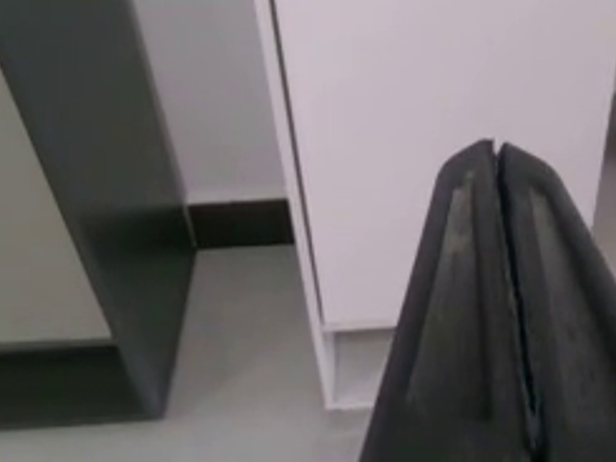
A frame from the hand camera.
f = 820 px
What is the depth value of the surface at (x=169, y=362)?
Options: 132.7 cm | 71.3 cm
71.3 cm
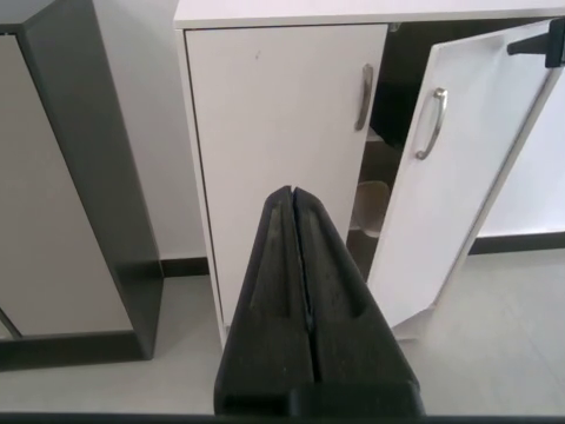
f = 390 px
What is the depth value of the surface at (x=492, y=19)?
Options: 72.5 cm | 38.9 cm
38.9 cm
